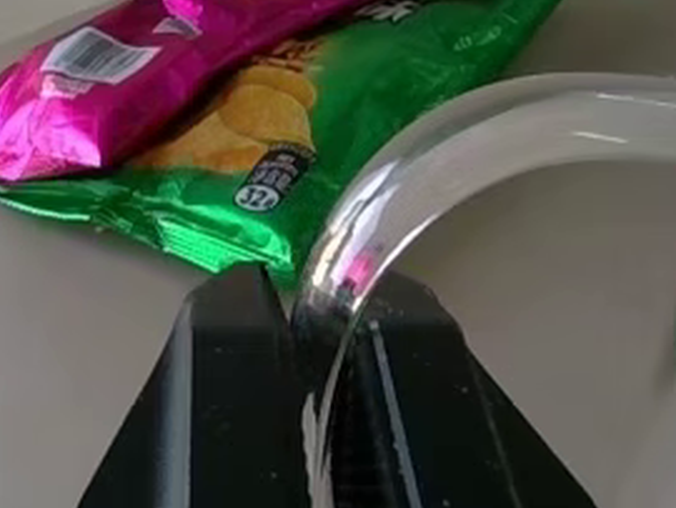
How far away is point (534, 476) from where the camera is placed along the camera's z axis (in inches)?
2.72

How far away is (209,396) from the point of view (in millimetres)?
70

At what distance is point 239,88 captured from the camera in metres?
0.305

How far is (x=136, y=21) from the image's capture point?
1.106 feet

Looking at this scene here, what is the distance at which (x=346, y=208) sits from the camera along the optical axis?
8.7 cm

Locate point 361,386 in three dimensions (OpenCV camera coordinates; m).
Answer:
(0.002, 0.010, 0.075)

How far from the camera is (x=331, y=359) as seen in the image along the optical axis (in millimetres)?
83

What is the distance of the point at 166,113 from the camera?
11.83 inches

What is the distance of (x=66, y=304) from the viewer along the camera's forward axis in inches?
11.01

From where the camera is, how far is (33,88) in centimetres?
32.9

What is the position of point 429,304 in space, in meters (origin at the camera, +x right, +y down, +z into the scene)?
(0.007, 0.004, 0.081)

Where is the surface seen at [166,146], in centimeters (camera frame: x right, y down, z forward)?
(-5.2, -3.3, 29.7)
